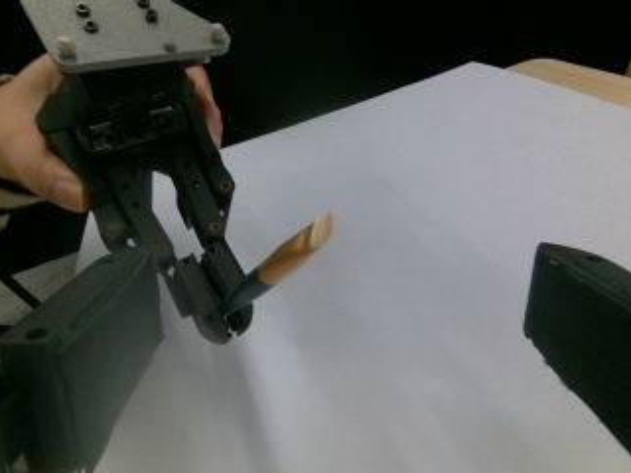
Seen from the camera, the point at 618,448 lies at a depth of 7.0 inches.
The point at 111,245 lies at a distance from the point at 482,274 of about 8.3 inches.
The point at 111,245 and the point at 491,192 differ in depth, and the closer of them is the point at 111,245.
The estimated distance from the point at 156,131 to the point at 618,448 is 9.4 inches.
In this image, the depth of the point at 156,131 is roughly 7.7 inches.
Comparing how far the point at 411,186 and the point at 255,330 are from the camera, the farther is the point at 411,186.
